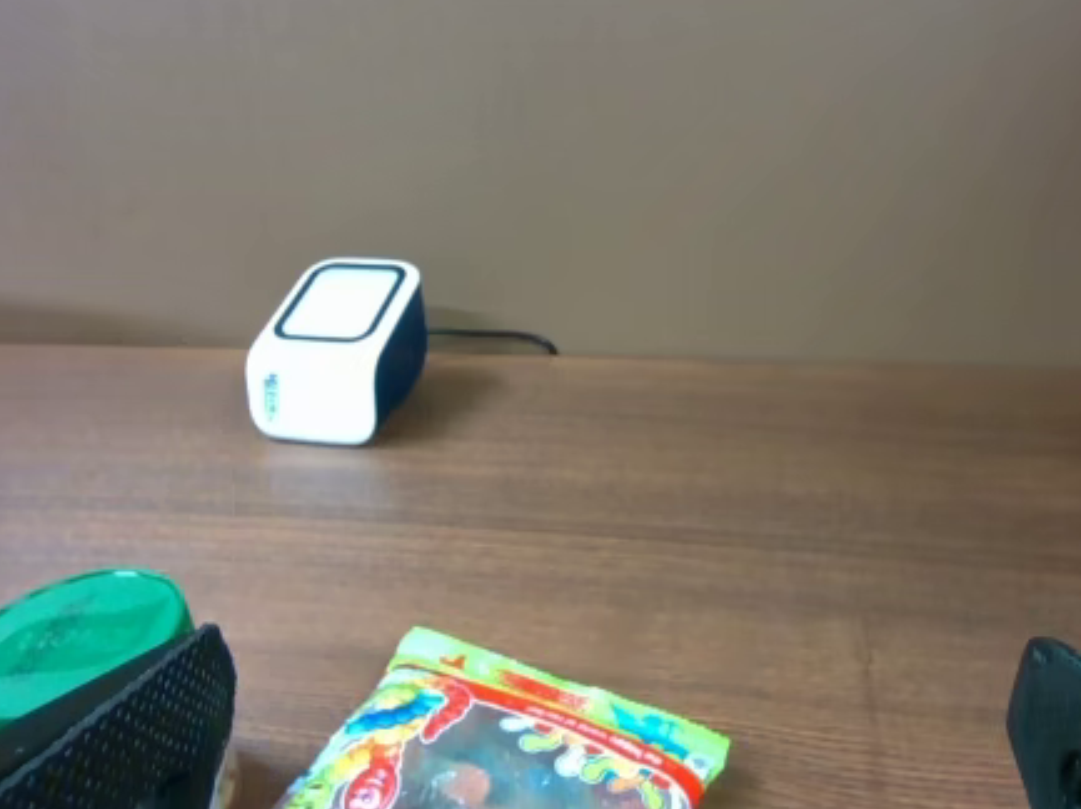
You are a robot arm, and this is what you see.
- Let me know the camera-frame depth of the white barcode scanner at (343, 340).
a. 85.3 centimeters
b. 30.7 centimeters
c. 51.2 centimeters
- c
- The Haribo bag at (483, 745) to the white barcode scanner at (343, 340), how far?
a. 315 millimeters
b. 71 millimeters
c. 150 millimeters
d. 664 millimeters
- a
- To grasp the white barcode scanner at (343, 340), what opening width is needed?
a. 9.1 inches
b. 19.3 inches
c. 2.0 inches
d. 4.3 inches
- d
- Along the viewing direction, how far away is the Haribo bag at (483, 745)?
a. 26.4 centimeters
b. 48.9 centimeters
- a
